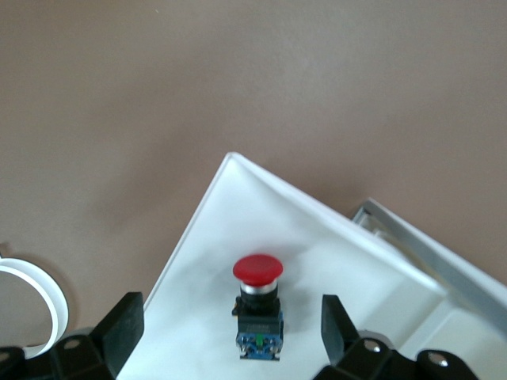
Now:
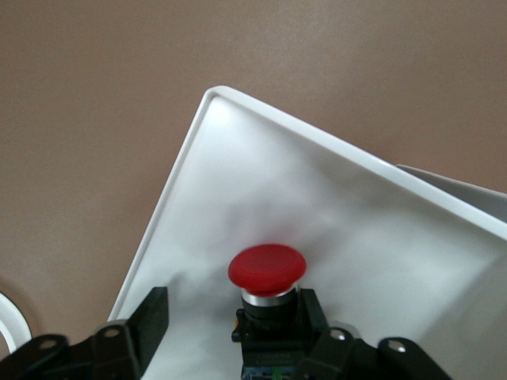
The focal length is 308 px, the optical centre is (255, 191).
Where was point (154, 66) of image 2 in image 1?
[185, 109]
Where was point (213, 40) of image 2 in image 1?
[232, 93]
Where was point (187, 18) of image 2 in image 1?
[213, 75]
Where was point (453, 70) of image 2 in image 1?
[417, 129]
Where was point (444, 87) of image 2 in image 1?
[409, 141]
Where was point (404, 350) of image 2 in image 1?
on the gripper
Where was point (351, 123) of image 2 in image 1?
[335, 163]
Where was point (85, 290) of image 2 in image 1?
[115, 277]
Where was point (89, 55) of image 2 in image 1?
[135, 96]
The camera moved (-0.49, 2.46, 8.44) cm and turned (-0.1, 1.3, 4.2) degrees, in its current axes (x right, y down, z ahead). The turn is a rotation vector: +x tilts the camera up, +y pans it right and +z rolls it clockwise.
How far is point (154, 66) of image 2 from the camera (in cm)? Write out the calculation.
Match in image 1: (185, 109)
Lens distortion: small
Without the rotation = (185, 109) rotated by (0.1, -1.3, -4.2) degrees = (172, 114)
Parallax in y = 114 - 66 = 48 px
Pixels from centre = 114 - 191 = -77 px
Depth = (focal length · move down - pixels from centre · move ahead) / parallax = (308 · 2.46 - (-77) · 8.44) / 48 = (757.68 - (-649.88)) / 48 = 1407.56 / 48 = 29.3 cm
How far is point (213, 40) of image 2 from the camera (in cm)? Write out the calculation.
Match in image 1: (232, 93)
Lens distortion: small
Without the rotation = (232, 93) rotated by (0.1, -1.3, -4.2) degrees = (218, 94)
Parallax in y = 94 - 40 = 54 px
Pixels from centre = 94 - 191 = -97 px
Depth = (focal length · move down - pixels from centre · move ahead) / parallax = (308 · 2.46 - (-97) · 8.44) / 54 = (757.68 - (-818.68)) / 54 = 1576.36 / 54 = 29.2 cm
